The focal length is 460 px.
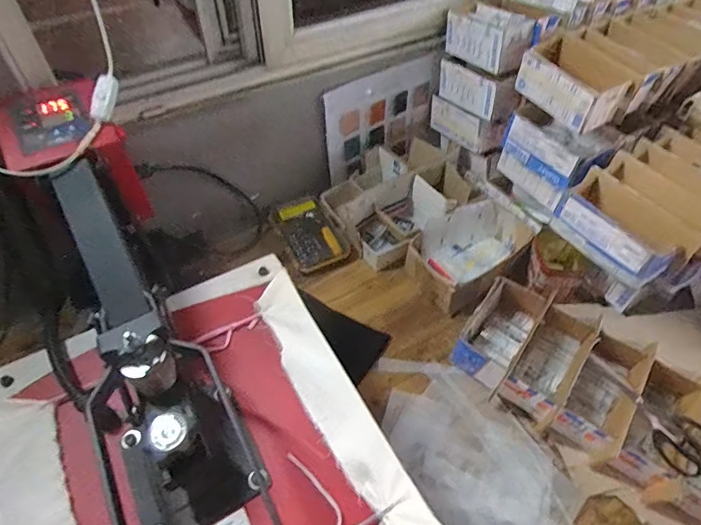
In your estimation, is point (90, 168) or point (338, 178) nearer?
point (90, 168)

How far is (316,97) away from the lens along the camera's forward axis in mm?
893

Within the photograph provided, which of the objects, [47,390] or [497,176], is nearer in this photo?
[47,390]

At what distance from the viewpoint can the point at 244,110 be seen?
2.758ft

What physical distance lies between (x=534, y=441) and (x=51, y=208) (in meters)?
0.789

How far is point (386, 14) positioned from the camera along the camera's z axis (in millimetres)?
872

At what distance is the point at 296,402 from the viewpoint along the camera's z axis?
0.568 meters

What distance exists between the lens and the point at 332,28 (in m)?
0.833

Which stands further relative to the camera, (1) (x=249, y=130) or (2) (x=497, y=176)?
(2) (x=497, y=176)

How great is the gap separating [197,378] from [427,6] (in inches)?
31.35

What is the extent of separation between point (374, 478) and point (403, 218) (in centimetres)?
61.4

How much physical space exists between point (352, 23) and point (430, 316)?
1.822 ft

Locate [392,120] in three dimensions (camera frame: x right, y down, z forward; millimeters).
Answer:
(93, -315, 1028)

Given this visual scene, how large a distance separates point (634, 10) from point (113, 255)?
1.038m

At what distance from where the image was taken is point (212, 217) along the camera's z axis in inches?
37.84

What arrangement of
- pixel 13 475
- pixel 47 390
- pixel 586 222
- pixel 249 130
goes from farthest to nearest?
pixel 249 130 → pixel 586 222 → pixel 47 390 → pixel 13 475

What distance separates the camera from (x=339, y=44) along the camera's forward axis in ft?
2.827

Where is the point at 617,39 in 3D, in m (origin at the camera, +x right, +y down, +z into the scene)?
(0.484, -0.404, 0.842)

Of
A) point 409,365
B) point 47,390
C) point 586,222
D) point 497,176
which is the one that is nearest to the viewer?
point 47,390

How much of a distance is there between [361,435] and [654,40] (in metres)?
0.875

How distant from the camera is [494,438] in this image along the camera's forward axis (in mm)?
715

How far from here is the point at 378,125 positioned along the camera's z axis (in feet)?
3.341

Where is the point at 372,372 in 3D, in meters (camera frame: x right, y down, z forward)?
(0.037, 0.184, 0.776)
